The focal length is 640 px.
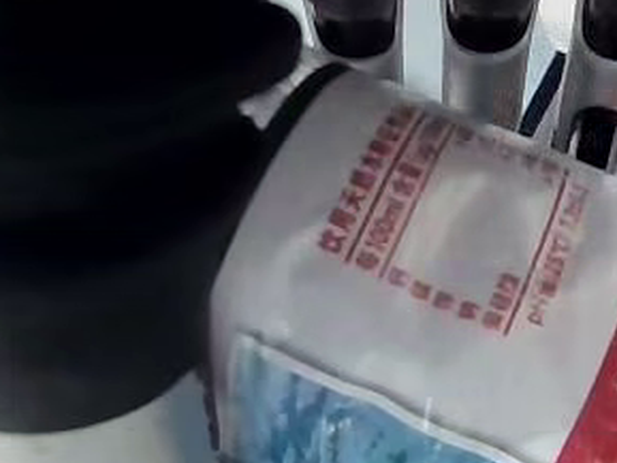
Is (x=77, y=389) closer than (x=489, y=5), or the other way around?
(x=77, y=389)

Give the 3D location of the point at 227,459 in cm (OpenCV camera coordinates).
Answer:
(-1.0, 2.9, 8.2)

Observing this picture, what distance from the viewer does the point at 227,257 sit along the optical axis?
76 mm

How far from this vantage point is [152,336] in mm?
64

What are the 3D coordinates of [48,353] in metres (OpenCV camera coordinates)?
(-0.023, 0.011, 0.060)

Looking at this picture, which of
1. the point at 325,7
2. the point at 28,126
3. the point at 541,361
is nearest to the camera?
the point at 28,126

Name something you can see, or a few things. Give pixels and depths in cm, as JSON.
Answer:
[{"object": "label", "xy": [445, 402], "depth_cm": 7.1}]

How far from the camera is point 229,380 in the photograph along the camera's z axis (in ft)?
0.253

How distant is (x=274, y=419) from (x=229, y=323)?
13mm

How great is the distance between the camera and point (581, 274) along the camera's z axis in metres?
0.076

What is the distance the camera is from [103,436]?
68 mm

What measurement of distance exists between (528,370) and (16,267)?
5.2cm

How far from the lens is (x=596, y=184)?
0.276 feet

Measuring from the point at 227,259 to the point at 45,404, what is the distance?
2.4 cm

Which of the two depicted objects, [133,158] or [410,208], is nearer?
[133,158]

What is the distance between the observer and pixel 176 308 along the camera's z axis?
0.064m

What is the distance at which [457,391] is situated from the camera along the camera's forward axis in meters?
0.071

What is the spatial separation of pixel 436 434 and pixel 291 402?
1.8 cm
